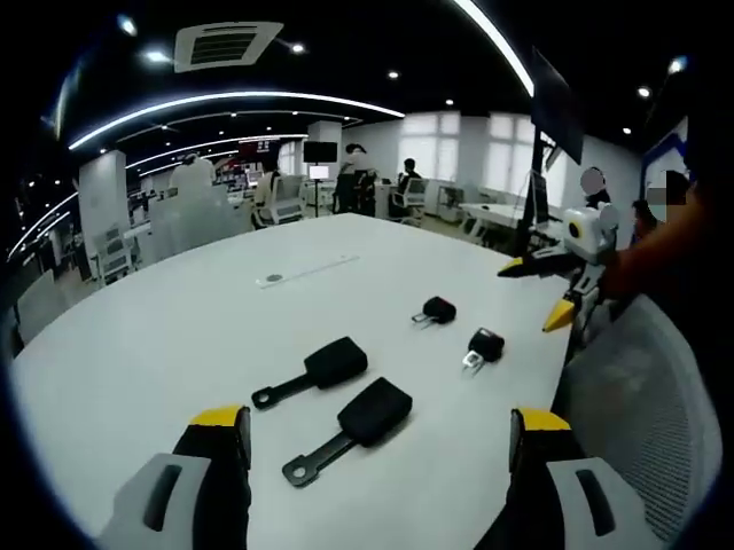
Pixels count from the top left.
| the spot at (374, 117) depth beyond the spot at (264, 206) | 2.41 m. |
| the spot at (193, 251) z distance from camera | 0.77 m. |
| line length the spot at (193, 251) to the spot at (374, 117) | 5.96 m. |
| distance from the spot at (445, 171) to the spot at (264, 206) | 3.49 m. |
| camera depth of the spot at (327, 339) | 0.38 m. |
